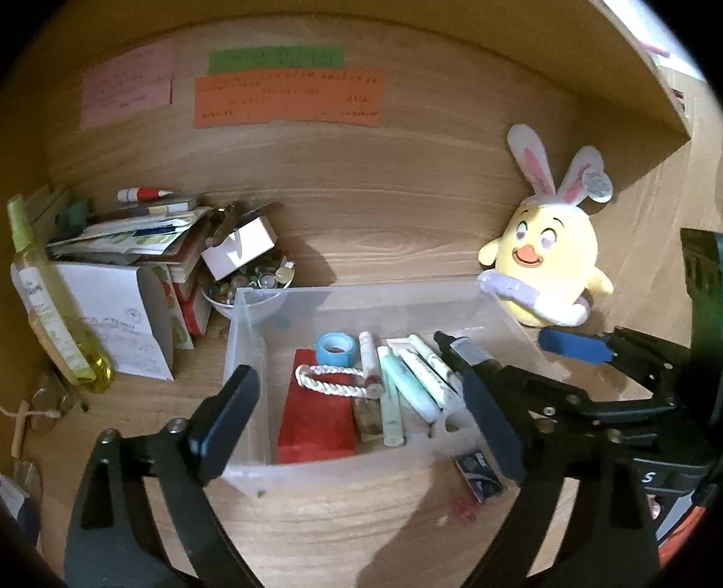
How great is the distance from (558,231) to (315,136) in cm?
30.4

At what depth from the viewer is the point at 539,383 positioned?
111 millimetres

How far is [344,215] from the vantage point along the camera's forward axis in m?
0.333

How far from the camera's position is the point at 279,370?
0.258 m

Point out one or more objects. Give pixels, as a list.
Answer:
- clear bin (253, 326)
- bottle (54, 308)

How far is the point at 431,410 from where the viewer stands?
0.690 feet

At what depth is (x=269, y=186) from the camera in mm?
290

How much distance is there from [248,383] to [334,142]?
0.880ft

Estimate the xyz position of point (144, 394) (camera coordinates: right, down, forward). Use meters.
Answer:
(-0.219, 0.102, 0.203)

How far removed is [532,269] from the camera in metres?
0.293

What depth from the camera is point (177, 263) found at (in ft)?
0.680

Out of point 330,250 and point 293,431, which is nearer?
point 293,431

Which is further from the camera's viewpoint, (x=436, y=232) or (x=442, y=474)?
(x=436, y=232)

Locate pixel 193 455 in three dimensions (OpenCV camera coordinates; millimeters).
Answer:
(-50, 48, 61)

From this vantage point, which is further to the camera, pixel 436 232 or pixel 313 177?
pixel 436 232

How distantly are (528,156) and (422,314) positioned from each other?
260 mm

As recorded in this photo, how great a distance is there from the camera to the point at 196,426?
0.069 metres

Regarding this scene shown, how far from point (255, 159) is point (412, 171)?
0.185m
